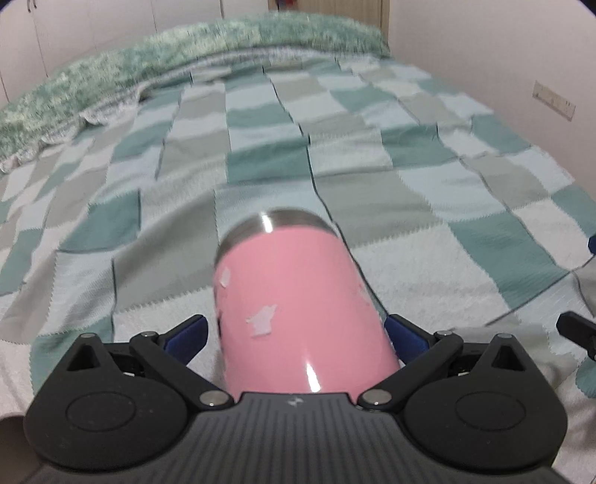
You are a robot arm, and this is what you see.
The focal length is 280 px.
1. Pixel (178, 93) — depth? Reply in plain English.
About 0.526 m from the camera.
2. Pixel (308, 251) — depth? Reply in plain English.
About 0.122 m from the camera.
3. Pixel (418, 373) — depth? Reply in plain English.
About 0.070 m from the camera.
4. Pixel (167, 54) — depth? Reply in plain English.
About 0.552 m from the camera.
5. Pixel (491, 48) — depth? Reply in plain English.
About 0.932 m from the camera.
